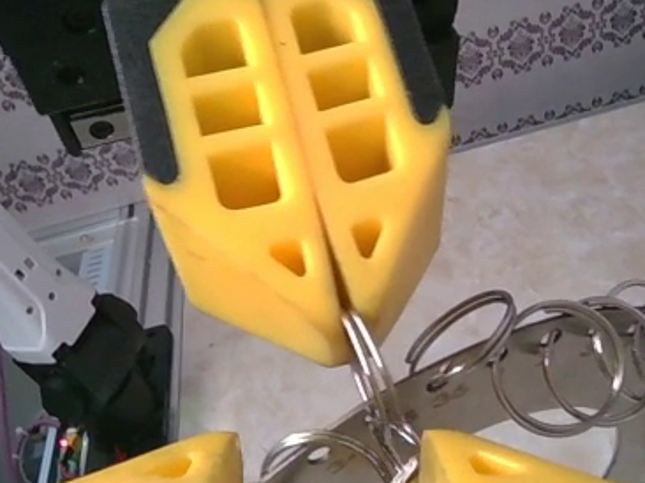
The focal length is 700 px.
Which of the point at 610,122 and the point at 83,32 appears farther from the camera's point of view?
the point at 610,122

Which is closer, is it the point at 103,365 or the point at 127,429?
the point at 103,365

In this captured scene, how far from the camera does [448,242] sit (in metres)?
0.695

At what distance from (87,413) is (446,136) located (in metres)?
0.503

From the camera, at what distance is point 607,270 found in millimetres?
622

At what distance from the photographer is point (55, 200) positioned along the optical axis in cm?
84.8

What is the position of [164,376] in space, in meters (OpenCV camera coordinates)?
(-0.143, 0.122, 0.639)

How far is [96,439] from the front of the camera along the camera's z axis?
1.947 ft

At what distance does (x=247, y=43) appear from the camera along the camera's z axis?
115 millimetres

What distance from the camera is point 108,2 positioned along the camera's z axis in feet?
0.382

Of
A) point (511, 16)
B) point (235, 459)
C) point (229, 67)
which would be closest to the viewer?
point (235, 459)

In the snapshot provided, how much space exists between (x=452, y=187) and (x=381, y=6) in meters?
0.645

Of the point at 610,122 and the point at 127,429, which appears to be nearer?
the point at 127,429

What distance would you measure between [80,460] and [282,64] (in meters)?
0.587

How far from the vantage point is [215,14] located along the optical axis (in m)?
0.115

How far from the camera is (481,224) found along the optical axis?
0.700 metres

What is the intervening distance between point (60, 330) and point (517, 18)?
1.879 ft

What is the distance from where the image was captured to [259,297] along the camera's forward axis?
10.9cm

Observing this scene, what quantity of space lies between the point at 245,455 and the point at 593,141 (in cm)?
48.5

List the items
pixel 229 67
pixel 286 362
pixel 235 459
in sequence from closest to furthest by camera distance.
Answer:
pixel 235 459, pixel 229 67, pixel 286 362

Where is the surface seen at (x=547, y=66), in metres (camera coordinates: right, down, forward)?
(0.266, -0.208, 0.806)

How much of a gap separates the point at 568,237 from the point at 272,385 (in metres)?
0.311

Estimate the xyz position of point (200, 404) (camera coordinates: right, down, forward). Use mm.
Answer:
(-110, 145, 631)
